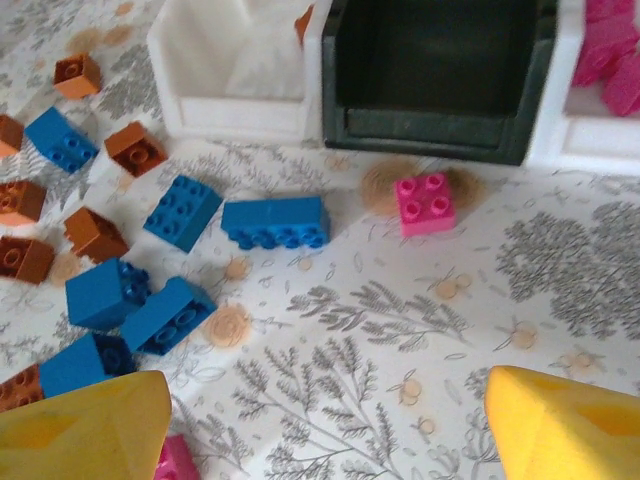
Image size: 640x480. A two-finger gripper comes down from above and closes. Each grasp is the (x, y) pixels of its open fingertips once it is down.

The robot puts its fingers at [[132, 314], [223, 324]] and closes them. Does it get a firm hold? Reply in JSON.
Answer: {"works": false, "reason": "blocked"}

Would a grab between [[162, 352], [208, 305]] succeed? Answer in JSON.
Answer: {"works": false, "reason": "too_narrow"}

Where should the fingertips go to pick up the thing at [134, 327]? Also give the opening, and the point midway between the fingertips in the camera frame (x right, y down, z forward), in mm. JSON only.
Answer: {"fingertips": [[161, 374], [190, 268]], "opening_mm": 69, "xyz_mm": [-95, 52, 253]}

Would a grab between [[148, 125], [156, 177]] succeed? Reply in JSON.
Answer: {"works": true}

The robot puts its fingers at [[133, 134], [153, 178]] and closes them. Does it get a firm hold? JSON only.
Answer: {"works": true}

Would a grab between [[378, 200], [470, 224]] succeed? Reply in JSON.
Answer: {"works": true}

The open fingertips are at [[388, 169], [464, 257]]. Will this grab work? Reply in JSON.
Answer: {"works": false, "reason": "blocked"}

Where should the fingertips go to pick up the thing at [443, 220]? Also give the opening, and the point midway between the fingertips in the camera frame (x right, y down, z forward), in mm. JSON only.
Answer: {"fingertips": [[381, 215], [467, 201]], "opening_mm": 54, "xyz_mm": [64, -20, 247]}

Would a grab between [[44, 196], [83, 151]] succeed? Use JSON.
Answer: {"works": false, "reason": "finger_hits_object"}

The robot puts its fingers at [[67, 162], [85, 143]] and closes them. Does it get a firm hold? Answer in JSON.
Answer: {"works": false, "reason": "too_narrow"}

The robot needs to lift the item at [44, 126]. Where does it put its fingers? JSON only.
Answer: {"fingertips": [[46, 169], [95, 126]]}

